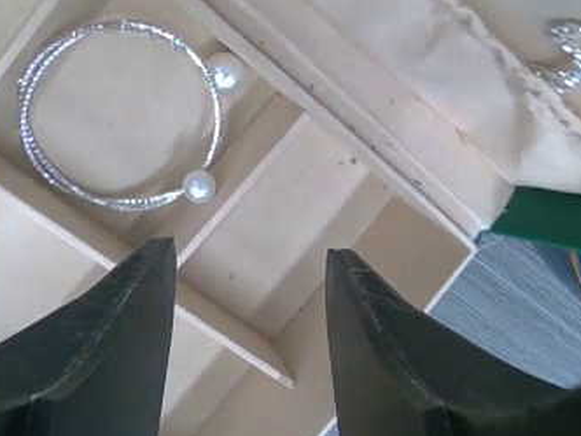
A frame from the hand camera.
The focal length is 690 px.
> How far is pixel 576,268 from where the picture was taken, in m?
It's 0.249 m away.
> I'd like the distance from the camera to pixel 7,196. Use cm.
20.2 cm.
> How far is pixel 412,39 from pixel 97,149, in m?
Straight line: 0.121 m.
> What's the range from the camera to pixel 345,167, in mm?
Pixel 345,167 sits about 272 mm away.
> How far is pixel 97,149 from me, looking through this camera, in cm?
Maybe 23.6 cm.
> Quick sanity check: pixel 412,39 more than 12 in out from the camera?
No.
